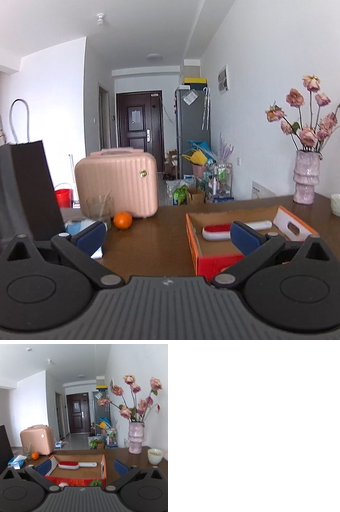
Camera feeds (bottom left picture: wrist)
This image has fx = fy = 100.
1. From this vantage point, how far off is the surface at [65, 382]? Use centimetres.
421.2 centimetres
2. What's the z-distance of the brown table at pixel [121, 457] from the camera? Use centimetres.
61.1 centimetres
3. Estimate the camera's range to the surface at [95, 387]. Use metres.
4.637 metres
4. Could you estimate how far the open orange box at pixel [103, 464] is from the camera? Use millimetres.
458 millimetres
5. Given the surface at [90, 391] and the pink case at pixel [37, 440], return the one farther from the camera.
The surface at [90, 391]
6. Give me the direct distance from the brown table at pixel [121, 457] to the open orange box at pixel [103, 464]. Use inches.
8.9 inches
